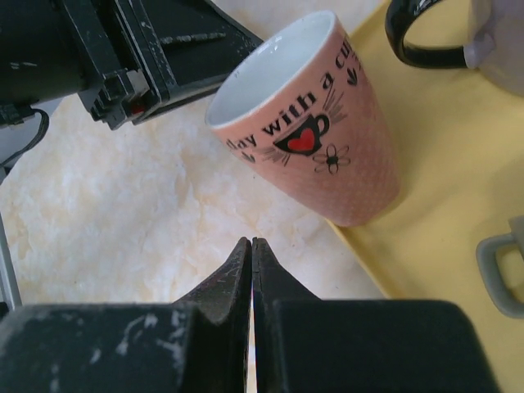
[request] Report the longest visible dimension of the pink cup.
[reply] 9.5 cm
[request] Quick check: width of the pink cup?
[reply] 5.5 cm
